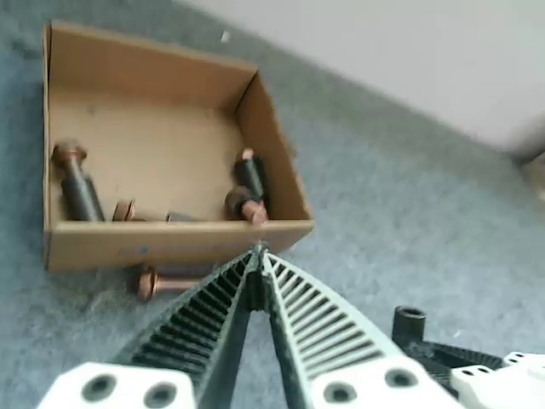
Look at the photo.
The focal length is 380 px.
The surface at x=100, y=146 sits 26.5 cm from the camera.
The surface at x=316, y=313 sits 10.1 cm from the camera.
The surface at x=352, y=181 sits 38.6 cm from the camera.
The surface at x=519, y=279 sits 44.2 cm from the camera.
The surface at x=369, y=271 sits 33.1 cm from the camera.
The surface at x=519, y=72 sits 49.1 cm from the camera.
